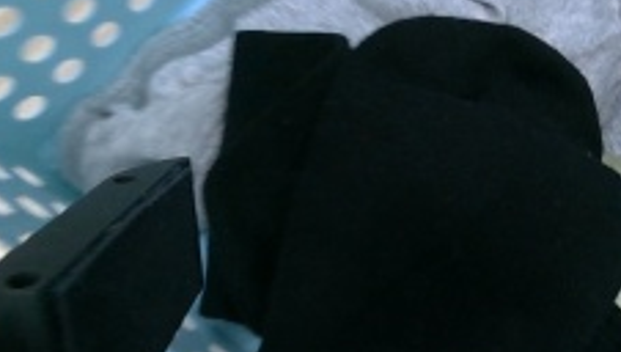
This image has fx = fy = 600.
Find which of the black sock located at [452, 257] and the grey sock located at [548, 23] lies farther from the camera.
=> Farther: the grey sock
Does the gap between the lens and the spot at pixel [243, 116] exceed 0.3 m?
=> No.
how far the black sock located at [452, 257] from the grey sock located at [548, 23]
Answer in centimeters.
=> They're about 9.2 cm apart.
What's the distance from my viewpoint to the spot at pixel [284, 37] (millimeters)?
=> Roughly 165 mm.
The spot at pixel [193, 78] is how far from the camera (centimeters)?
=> About 18.2 cm.
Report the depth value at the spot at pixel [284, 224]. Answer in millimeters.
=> Estimated at 157 mm.
